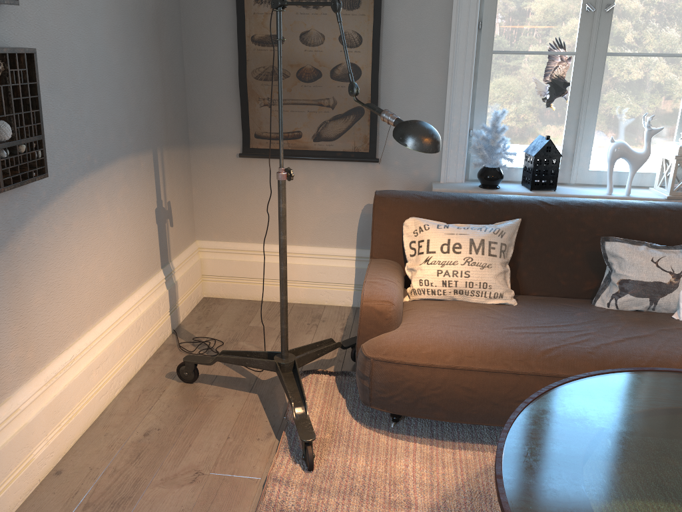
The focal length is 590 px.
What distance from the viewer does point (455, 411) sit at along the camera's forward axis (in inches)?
86.4

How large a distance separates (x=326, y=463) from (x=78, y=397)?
3.27 feet

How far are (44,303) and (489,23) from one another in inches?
96.4

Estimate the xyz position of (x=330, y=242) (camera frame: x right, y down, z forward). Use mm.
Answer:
(-61, -58, 3476)

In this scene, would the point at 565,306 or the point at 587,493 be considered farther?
the point at 565,306

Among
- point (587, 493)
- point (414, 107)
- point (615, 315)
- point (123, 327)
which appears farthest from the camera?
point (414, 107)

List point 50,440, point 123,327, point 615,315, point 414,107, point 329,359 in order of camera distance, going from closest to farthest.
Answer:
point 50,440, point 615,315, point 123,327, point 329,359, point 414,107

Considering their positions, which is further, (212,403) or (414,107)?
(414,107)

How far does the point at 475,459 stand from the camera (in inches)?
87.6

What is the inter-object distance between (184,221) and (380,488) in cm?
196

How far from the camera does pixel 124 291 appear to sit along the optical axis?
8.91 ft

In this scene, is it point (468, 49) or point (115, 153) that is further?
point (468, 49)

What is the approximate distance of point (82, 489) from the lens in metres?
2.05

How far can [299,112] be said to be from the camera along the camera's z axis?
3219mm

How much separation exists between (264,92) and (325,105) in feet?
1.12

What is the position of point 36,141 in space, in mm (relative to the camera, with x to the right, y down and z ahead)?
(-992, -360, 1927)

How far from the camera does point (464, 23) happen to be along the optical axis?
2.99 metres

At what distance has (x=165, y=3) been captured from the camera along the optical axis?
2973mm

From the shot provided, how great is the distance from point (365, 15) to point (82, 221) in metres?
1.72

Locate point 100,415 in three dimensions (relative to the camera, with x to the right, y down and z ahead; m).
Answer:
(-1.00, 0.68, 2.46)

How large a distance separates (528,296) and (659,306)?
0.53 meters

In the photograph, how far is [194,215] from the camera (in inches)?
139

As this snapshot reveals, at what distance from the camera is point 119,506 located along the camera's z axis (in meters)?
1.98
